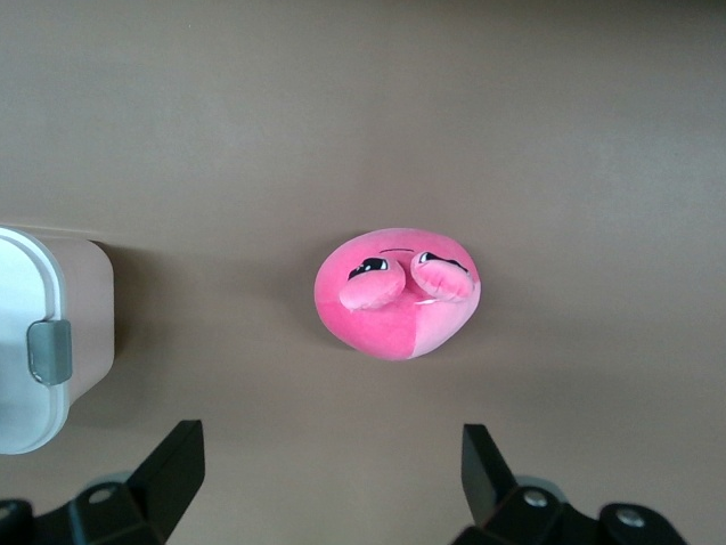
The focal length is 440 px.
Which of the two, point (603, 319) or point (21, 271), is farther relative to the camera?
point (603, 319)

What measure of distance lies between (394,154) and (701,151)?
377mm

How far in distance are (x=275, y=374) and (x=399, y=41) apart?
45.0 centimetres

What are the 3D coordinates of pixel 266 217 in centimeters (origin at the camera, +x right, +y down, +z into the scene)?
(-12.3, -7.0, 56.3)

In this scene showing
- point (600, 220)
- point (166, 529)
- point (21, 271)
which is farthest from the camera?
point (600, 220)

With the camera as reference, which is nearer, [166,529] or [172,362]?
[166,529]

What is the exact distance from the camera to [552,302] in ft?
1.868

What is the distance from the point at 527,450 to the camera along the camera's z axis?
60.2cm

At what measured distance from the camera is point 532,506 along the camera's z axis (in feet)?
0.329

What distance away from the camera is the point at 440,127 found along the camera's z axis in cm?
54.0

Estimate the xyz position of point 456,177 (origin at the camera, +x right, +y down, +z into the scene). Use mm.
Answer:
(116, -119, 548)

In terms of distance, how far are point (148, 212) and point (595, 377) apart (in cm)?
62.6

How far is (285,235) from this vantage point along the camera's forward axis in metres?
0.566

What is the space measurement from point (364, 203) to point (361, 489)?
398 millimetres

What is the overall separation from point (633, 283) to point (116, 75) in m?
0.700

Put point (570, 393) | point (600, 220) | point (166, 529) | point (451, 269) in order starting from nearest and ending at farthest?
point (166, 529) → point (451, 269) → point (600, 220) → point (570, 393)

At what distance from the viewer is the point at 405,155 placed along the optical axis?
54.6 cm

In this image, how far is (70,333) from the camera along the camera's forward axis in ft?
1.439

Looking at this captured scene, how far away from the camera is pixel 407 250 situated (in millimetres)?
435

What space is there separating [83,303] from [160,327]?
0.391 feet

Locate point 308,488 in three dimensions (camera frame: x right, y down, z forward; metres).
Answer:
(-0.077, 0.306, 0.620)

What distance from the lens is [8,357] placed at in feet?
1.380

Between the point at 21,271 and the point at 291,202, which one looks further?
the point at 291,202
